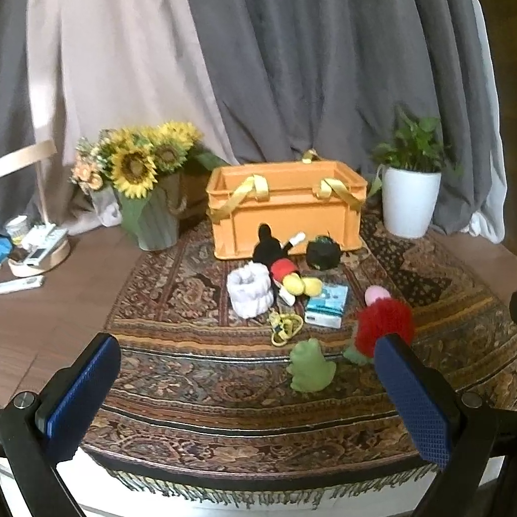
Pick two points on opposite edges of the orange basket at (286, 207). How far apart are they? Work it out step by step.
Real size: about 28.1 cm
Edges: (211, 214), (363, 203)
Size in the image = sqrt((363 - 211)^2 + (214 - 203)^2) = 152 px
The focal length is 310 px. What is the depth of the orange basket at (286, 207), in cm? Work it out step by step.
Distance = focal length * real size / size in the image = 310 * 28.1 / 152 = 57.3 cm
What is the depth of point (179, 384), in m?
0.345
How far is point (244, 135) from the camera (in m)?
0.757
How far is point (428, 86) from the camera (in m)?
0.536
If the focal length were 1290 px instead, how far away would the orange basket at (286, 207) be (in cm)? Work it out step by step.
Distance = focal length * real size / size in the image = 1290 * 28.1 / 152 = 238.5 cm
